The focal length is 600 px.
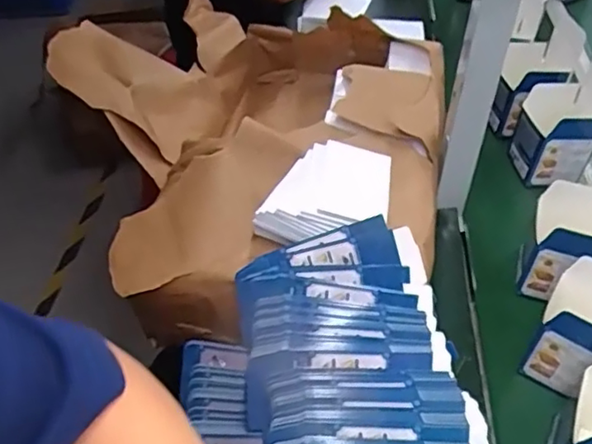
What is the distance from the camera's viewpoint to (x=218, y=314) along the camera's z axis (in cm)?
64.8

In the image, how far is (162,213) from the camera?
0.683 metres

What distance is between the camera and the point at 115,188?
68.35 inches

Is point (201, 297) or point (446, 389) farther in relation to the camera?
point (201, 297)

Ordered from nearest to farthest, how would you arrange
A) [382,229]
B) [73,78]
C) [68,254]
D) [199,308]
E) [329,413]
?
[329,413], [382,229], [199,308], [73,78], [68,254]

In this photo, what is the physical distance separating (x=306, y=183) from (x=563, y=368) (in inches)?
12.99

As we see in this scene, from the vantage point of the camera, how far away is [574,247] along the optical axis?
654 millimetres

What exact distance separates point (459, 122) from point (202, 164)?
1.022 feet

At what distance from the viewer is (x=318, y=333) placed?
55.5 cm

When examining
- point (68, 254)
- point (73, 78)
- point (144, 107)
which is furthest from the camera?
point (68, 254)

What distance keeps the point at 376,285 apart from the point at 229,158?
0.834ft

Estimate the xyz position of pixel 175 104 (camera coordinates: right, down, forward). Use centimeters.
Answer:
(-18.3, -17.9, 91.2)

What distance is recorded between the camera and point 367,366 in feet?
1.743

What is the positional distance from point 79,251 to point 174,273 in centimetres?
111.0

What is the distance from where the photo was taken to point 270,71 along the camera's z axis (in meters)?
0.980

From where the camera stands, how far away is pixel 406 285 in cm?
56.9

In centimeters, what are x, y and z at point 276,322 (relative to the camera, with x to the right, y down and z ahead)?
(-1.9, 9.4, 56.7)

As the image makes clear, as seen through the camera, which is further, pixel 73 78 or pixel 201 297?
pixel 73 78

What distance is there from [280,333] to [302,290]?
1.87 inches

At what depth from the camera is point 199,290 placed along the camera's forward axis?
62.6 centimetres

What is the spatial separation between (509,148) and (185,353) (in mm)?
574

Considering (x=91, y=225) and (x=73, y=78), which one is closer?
(x=73, y=78)

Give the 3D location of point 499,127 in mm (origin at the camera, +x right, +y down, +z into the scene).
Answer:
(312, -145, 917)
